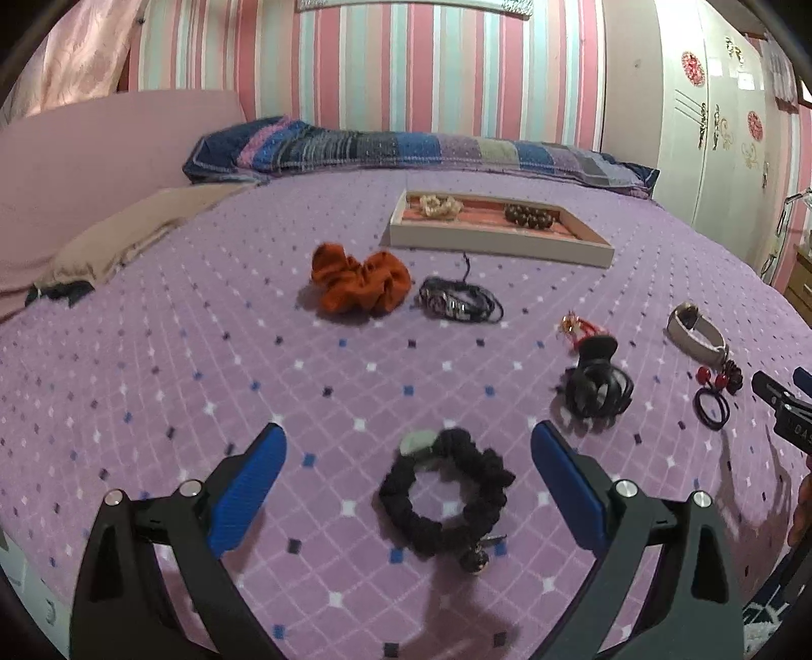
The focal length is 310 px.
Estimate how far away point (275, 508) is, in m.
0.138
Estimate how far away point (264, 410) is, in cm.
18.4
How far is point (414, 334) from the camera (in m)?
0.250
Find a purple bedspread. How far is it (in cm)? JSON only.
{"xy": [159, 367], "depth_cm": 20.3}
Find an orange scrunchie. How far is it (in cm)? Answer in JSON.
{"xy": [376, 285], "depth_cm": 24.6}
